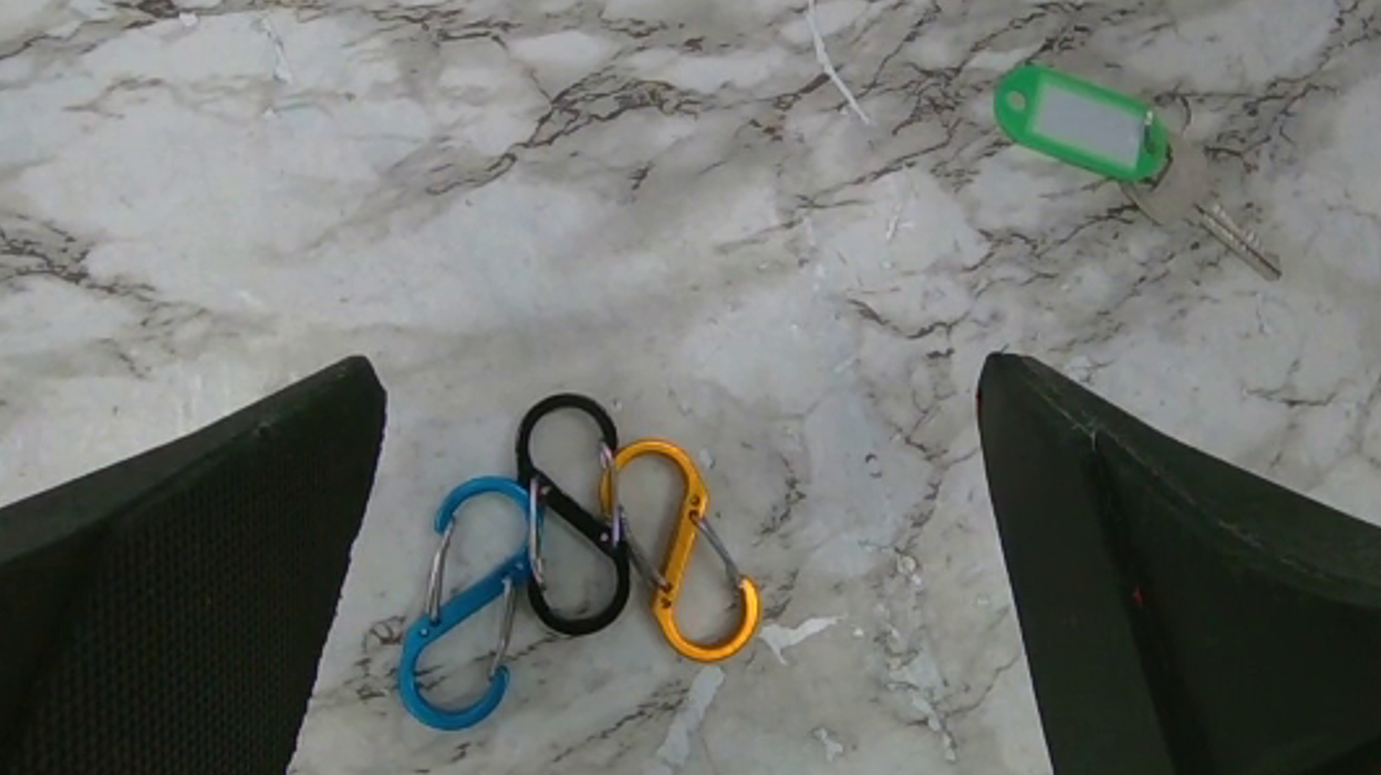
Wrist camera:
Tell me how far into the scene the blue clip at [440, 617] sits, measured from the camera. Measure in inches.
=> 8.4 in
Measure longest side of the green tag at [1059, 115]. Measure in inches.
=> 2.0 in
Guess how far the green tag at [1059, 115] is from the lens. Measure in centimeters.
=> 26.6 cm
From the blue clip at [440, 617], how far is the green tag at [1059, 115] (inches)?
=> 7.6 in
